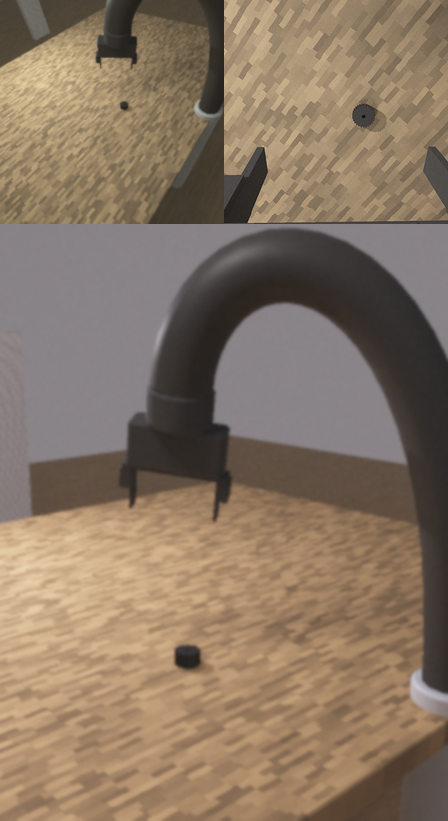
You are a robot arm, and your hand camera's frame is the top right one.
### i need the depth for the surface at (268, 190)
In m, please. No need to be exact.
0.34 m

### Which of the two, the surface at (311, 207) or the surface at (257, 23), is further from the camera?
The surface at (311, 207)

### The gear located at (364, 119) — depth? In m, please. No need to be exact.
0.29 m

### Quick one: depth of the surface at (245, 9)? In m, please. No need to be exact.
0.29 m

### Is the surface at (446, 88) nearer than 0.1 m to the camera or not?
No

### Range to the surface at (404, 214)? In m, please. No need to be exact.
0.33 m

### Is the surface at (337, 148) at less than 0.15 m from the camera?
No

### Now find how far the gear located at (364, 119) is from the surface at (404, 214). In m, please. No need to be exact.
0.17 m

